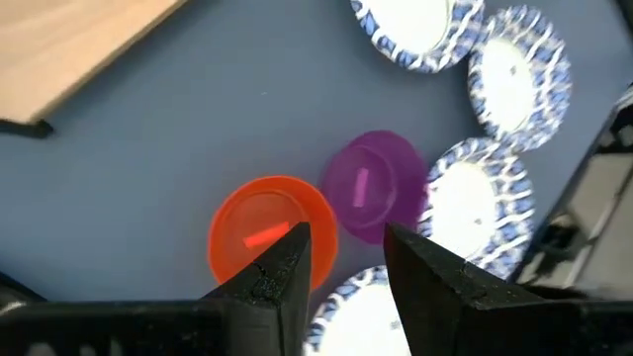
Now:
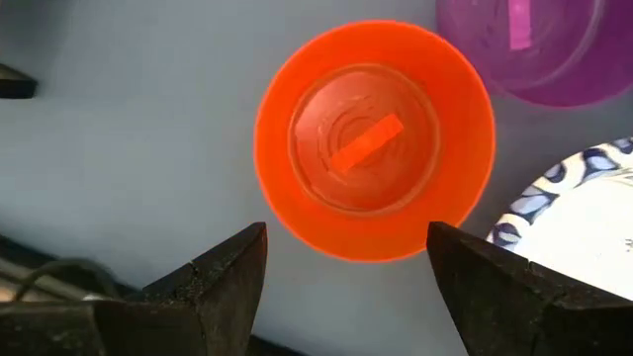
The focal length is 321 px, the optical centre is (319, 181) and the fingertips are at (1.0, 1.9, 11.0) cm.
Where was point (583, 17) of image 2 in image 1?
[384, 202]
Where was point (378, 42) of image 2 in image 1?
[289, 185]
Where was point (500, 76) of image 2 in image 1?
[345, 217]
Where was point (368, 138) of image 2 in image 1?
[271, 231]
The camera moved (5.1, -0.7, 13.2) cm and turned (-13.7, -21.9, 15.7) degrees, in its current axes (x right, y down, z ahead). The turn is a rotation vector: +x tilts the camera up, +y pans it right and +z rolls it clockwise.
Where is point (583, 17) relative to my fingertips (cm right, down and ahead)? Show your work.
In image 1: (384, 202)
Lens distortion: small
Without the rotation = (384, 202) rotated by (13.7, 21.9, -15.7) degrees = (525, 80)
Disparity in y = 80 - 17 = 63 px
Pixels from centre = 80 - 181 = -101 px
Depth = (focal length · move down - pixels from centre · move ahead) / disparity = (321 · (-0.7) - (-101) · 13.2) / 63 = (-224.7 - (-1333.2)) / 63 = 1108.5 / 63 = 17.6 cm
Right of the camera ≈ 14.7 cm
Down from the camera ≈ -9.2 cm
From the fingertips = (right, down, depth) - fingertips = (14.7, -9.2, 17.6) - (1.0, 1.9, 11.0) = (13.7, -11.1, 6.6) cm
Between the fingers? no
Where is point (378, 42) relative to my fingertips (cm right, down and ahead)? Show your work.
In image 1: (289, 185)
Lens distortion: small
Without the rotation = (289, 185) rotated by (13.7, 21.9, -15.7) degrees = (405, 97)
Disparity in y = 97 - 42 = 55 px
Pixels from centre = 97 - 181 = -84 px
Depth = (focal length · move down - pixels from centre · move ahead) / disparity = (321 · (-0.7) - (-84) · 13.2) / 55 = (-224.7 - (-1108.8)) / 55 = 884.1 / 55 = 16.1 cm
Right of the camera = (x - centre x) · depth / focal length = (378 - 319) · 16.1 / 321 = 3.0 cm
Down from the camera = (y - centre y) · depth / focal length = (42 - 181) · 16.1 / 321 = -7.0 cm
From the fingertips = (right, down, depth) - fingertips = (3.0, -7.0, 16.1) - (1.0, 1.9, 11.0) = (2.0, -8.9, 5.1) cm
Between the fingers? no
